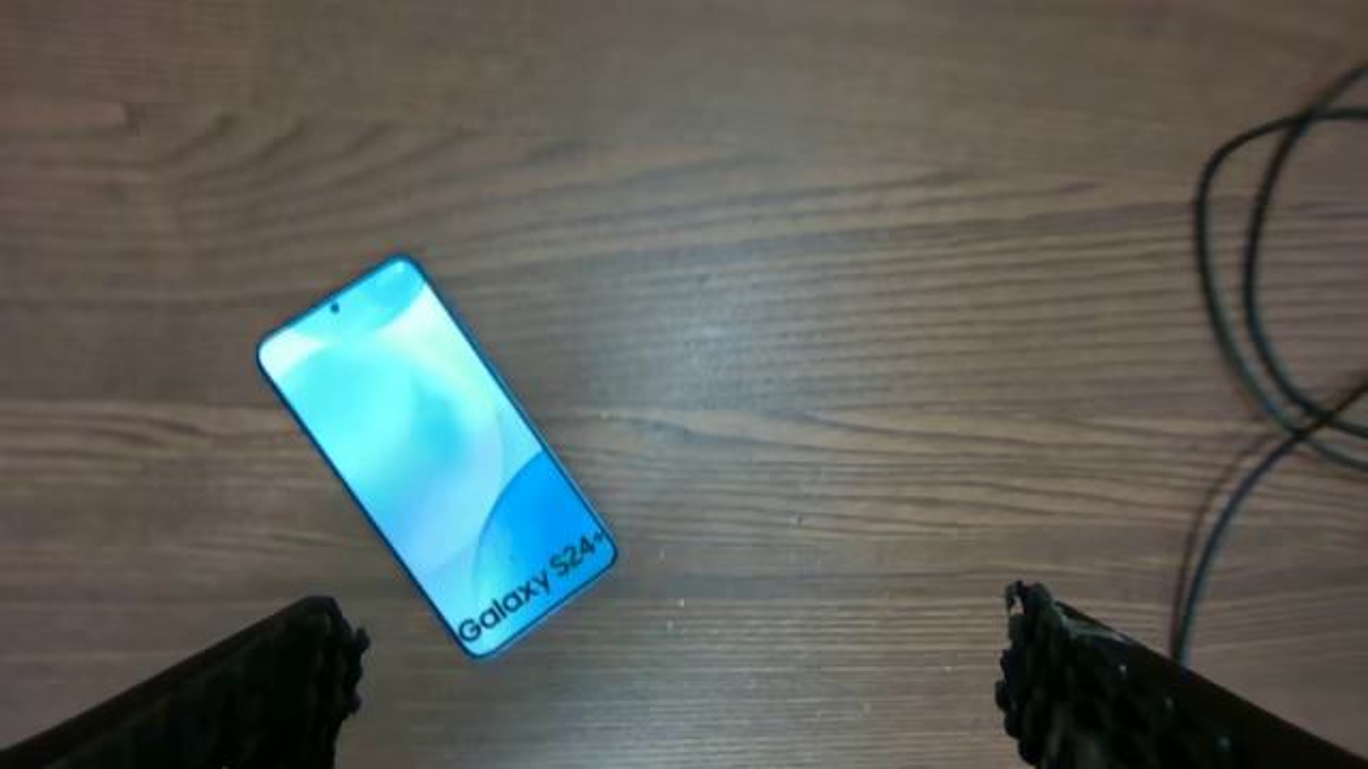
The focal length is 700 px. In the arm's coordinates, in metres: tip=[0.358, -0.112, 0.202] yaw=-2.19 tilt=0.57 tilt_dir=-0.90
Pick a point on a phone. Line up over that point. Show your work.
Phone: pixel (392, 387)
Spot straight below the gripper: (597, 507)
Offset right in the picture: about -0.084 m
Offset up in the picture: about 0.049 m
Picture right, in the arm's axes = (cos(yaw), sin(yaw)) = (cos(-2.19), sin(-2.19)) = (-0.580, -0.814)
Picture up, in the arm's axes = (-sin(yaw), cos(yaw)) = (0.814, -0.580)
Move = offset right * picture right + offset up * picture up = -0.084 * (-0.580, -0.814) + 0.049 * (0.814, -0.580) = (0.089, 0.040) m
Target = tip + move = (0.358, -0.112) + (0.089, 0.040) = (0.447, -0.072) m
Distance to move = sqrt(0.089^2 + 0.040^2) = 0.098 m
Already lined up (within 0.02 m)? 0.098 >= 0.02, so no
